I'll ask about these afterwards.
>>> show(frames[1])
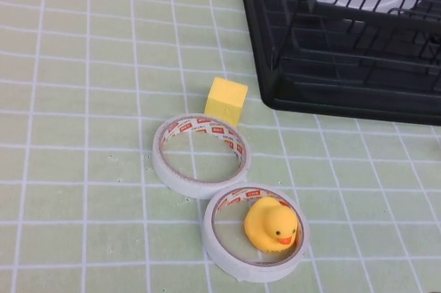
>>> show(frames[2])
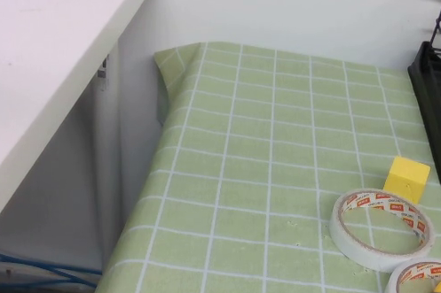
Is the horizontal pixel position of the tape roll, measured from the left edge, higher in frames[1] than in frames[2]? no
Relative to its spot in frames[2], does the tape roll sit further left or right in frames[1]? left
